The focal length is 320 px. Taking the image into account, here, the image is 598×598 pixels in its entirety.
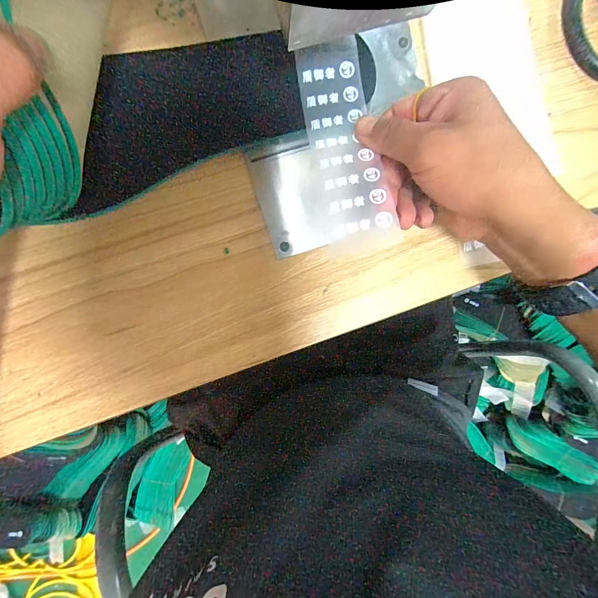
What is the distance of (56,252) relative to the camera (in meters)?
0.222

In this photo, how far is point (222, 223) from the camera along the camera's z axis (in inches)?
9.23

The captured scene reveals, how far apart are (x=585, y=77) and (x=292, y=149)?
0.785 ft

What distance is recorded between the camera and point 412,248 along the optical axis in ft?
0.813

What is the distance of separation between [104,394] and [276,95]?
24.3 cm

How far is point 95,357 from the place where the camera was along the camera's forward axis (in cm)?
22.7

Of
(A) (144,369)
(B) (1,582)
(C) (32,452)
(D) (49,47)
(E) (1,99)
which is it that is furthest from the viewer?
(B) (1,582)

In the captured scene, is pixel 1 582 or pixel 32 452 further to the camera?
pixel 1 582

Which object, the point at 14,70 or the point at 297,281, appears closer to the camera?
the point at 14,70

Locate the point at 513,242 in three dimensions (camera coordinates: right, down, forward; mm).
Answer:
(123, -32, 185)

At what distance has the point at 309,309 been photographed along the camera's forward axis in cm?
24.3

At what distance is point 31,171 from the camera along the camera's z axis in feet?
0.520

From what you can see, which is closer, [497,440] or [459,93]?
[459,93]

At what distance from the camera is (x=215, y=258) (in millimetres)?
235

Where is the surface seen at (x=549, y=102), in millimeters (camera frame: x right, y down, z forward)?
(194, -152, 250)

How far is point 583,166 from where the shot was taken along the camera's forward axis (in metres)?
0.258

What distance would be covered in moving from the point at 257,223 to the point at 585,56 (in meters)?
0.282

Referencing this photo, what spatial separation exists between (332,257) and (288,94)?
0.383ft

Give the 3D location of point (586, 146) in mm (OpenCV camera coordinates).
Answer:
(229, -121, 257)

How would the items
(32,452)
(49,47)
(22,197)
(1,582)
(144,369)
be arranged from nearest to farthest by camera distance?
1. (49,47)
2. (22,197)
3. (144,369)
4. (32,452)
5. (1,582)

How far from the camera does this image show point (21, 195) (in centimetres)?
16.4

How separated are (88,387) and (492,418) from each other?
108.2cm

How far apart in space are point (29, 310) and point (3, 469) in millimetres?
711
